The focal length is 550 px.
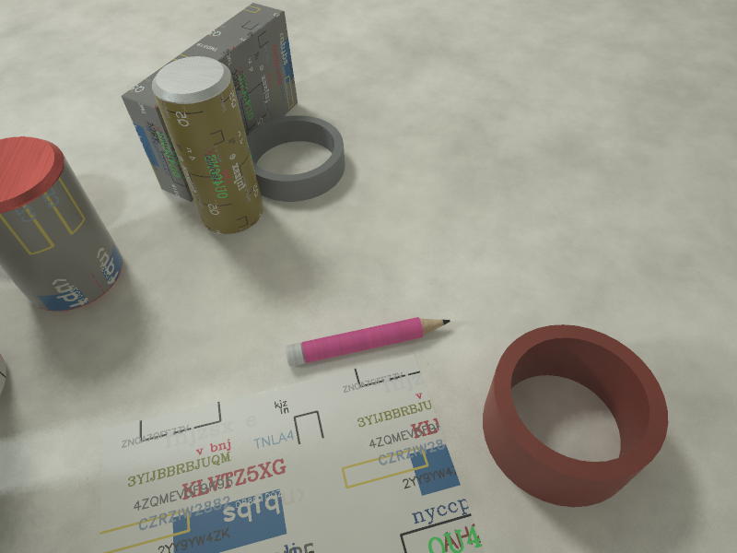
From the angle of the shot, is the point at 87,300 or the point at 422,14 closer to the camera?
the point at 87,300

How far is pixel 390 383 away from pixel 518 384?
8.6 centimetres

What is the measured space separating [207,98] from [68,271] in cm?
15.7

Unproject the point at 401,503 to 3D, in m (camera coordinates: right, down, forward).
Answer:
(0.019, 0.134, 0.322)

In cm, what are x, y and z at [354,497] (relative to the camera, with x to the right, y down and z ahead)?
(-0.8, 13.1, 32.5)

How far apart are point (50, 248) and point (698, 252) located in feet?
1.571

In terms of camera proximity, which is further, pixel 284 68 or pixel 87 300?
pixel 284 68

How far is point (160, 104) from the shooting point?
0.365 m

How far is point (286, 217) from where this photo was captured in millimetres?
470

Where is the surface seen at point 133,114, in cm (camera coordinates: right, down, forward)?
(-18.5, -12.7, 43.0)

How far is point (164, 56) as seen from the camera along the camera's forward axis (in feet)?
2.087

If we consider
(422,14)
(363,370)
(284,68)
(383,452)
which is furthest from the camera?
(422,14)

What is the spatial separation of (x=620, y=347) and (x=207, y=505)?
0.264 metres

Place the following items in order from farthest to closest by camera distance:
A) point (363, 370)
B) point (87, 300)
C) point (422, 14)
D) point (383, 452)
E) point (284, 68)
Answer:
point (422, 14), point (284, 68), point (87, 300), point (363, 370), point (383, 452)

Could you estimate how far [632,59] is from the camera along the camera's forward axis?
608 millimetres

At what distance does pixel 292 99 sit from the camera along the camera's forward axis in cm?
56.0

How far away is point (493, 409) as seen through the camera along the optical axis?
317mm

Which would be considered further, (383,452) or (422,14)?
(422,14)

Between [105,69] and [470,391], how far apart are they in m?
0.545

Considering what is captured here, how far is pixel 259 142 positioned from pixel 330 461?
0.304m

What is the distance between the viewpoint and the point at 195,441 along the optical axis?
13.75 inches

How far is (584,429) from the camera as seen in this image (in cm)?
34.8

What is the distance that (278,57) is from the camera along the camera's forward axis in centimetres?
51.4
